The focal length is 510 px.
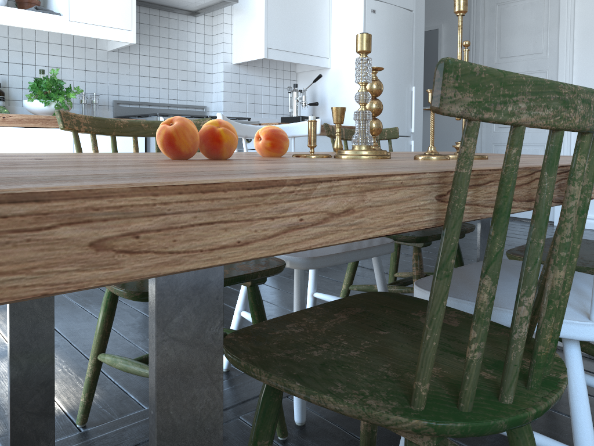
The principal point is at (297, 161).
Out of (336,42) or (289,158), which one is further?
(336,42)

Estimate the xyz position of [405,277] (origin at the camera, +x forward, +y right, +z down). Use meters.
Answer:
(2.13, 0.45, 0.48)

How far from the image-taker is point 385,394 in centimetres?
62

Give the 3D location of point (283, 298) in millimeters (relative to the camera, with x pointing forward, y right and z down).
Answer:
(2468, -63, 660)

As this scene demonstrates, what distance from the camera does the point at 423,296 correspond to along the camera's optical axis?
42.5 inches

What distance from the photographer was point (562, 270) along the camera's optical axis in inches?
23.9

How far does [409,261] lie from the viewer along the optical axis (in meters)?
3.28

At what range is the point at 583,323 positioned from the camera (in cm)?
89

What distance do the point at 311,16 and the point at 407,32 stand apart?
31.2 inches

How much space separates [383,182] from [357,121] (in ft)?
2.55

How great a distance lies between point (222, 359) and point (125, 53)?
3153 mm

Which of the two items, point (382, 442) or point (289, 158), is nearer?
point (289, 158)

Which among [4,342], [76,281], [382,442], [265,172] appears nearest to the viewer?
[76,281]

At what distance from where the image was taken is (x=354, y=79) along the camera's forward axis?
3.74 metres

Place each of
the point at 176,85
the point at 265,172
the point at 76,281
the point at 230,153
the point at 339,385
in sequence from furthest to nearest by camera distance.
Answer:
the point at 176,85 > the point at 230,153 > the point at 339,385 > the point at 265,172 > the point at 76,281

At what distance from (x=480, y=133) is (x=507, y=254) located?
14.0 feet

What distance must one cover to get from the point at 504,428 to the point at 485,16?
5478mm

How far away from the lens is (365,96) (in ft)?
4.09

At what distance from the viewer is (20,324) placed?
0.97m

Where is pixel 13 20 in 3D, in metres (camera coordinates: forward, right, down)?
(2.60, -1.44, -0.72)

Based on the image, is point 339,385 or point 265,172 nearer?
point 265,172

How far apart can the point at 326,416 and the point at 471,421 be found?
94 cm

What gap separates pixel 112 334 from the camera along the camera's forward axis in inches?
78.3
